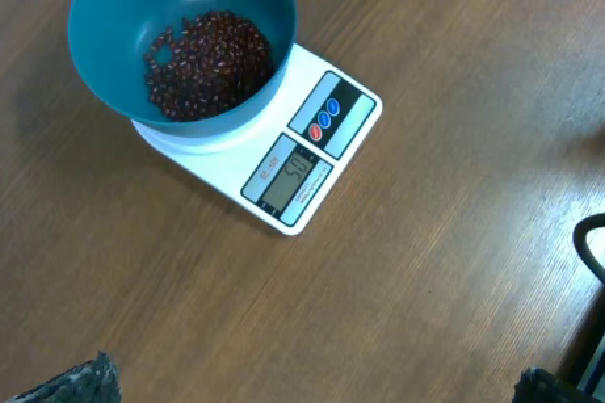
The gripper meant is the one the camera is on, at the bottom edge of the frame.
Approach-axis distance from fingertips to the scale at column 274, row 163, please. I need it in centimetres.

approximately 29.6 cm

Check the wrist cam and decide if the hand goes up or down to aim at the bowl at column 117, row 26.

up

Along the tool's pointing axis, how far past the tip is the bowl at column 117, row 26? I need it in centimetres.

approximately 31.9 cm

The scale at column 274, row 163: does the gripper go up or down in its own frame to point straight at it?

down

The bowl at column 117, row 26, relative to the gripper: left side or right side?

left

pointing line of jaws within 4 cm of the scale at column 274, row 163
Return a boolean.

false

